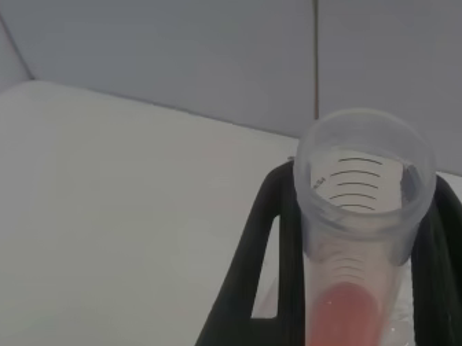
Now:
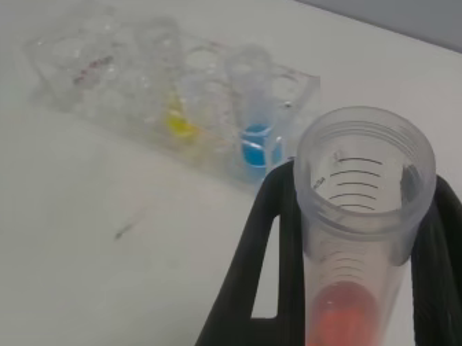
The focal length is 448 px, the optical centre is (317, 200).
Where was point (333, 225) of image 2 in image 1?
moved
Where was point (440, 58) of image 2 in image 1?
out of view
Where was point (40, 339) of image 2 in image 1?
out of view
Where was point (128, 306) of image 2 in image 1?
out of view
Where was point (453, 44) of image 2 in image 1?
out of view
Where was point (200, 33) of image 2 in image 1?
hidden
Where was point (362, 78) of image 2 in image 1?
out of view
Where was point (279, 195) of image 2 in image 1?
on the gripper
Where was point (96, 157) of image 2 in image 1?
out of view
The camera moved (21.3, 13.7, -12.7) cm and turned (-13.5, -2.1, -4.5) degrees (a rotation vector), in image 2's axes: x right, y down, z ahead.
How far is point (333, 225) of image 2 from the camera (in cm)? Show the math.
Same point in image 1: it moved, so can't triangulate
Estimated depth ≈ 10.2 cm
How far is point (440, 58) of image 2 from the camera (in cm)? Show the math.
Same point in image 1: out of view, so can't triangulate
Estimated depth ≈ 47.1 cm
